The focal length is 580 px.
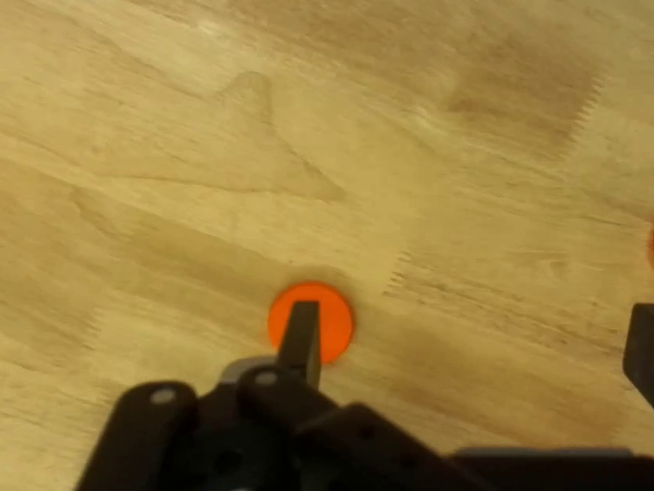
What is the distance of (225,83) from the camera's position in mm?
241

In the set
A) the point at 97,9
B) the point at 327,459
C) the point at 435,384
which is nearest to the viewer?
the point at 327,459

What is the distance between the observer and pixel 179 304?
0.254 meters

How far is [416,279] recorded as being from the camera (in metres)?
0.255

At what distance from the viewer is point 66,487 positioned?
0.869ft

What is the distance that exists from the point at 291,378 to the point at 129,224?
0.157 meters

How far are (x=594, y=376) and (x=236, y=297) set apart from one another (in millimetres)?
170

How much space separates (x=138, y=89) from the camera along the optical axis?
24.1 cm

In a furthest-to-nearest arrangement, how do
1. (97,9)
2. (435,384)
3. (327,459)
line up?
(435,384) → (97,9) → (327,459)

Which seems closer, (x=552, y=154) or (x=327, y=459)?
(x=327, y=459)

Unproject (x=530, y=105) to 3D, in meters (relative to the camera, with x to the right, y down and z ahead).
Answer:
(0.088, -0.061, 0.244)

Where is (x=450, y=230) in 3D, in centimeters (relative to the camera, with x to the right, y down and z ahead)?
(5.4, -0.7, 25.2)

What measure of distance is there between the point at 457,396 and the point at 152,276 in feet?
0.482

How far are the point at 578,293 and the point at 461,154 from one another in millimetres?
84

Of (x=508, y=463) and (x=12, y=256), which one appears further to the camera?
(x=12, y=256)

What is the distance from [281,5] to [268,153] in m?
0.059

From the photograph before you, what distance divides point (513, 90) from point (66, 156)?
0.618 feet

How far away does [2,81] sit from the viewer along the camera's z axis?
239 millimetres

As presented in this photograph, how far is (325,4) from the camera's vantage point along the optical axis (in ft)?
0.778

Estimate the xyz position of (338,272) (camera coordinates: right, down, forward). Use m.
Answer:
(0.005, 0.012, 0.253)

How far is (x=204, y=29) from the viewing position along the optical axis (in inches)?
9.36

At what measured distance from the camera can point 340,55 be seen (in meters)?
0.240

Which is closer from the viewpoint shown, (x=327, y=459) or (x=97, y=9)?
(x=327, y=459)
